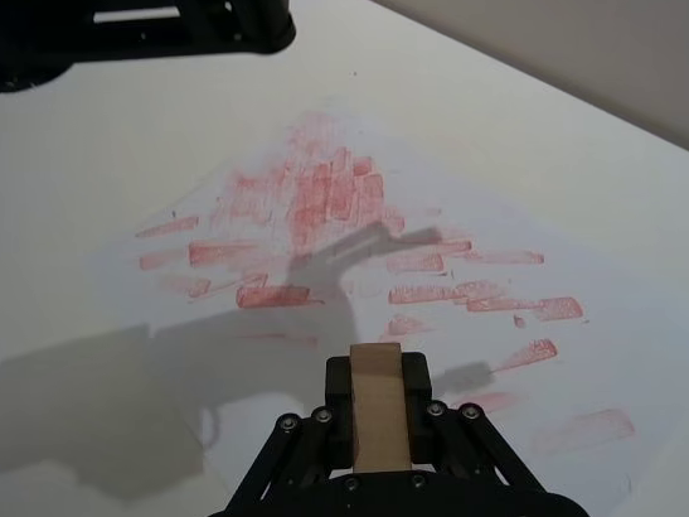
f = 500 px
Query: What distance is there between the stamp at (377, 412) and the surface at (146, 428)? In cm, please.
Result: 14.4
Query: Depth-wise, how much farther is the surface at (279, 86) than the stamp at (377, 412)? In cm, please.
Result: 23.9
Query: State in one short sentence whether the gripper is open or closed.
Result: The gripper is closed around a wooden block.
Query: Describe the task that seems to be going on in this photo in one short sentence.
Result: A robot seems to be making or wiping red marks on a white surface with a wooden block.
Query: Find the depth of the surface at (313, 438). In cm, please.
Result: 13.9
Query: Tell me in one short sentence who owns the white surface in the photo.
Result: I can't tell who owns the white surface from the photo.
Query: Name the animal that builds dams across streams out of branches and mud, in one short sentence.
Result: Beavers build dams across streams out of branches and mud.
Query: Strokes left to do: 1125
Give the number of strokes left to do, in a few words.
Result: 1125 strokes
